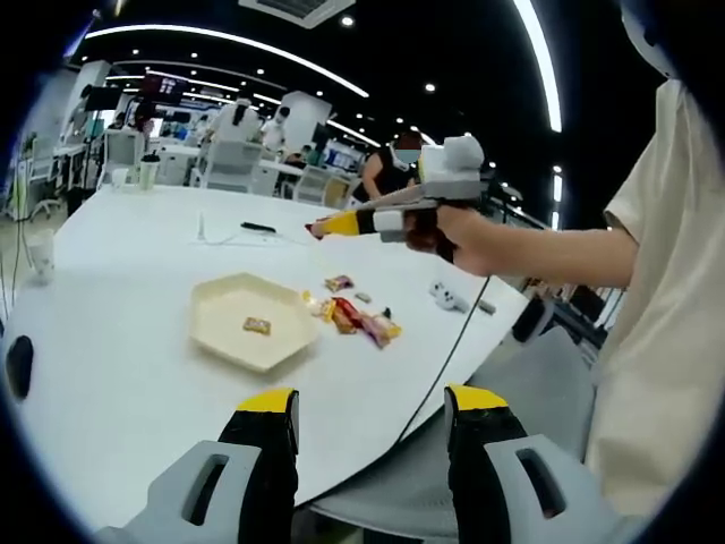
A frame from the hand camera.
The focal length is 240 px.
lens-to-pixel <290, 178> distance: 2973 mm
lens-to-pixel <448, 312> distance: 708 mm
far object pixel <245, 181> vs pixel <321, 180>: Pixel <321, 180>
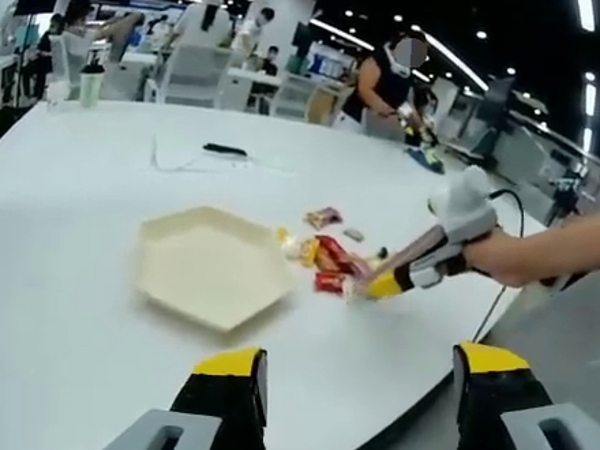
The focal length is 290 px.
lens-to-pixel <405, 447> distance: 211 mm
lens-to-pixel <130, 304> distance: 276 mm
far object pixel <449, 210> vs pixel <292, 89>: Pixel <292, 89>
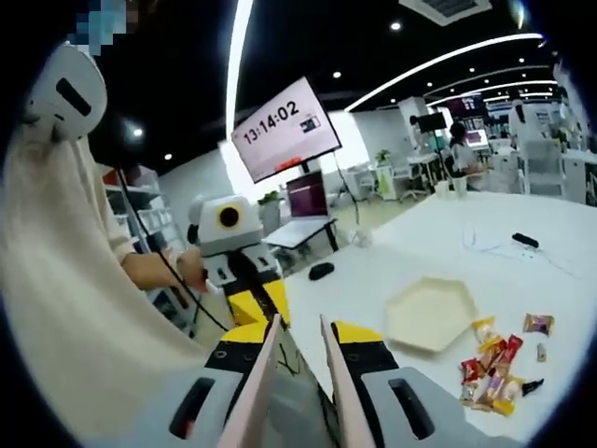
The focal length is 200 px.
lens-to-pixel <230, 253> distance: 225 mm
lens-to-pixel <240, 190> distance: 4256 mm
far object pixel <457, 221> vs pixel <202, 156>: Pixel <202, 156>
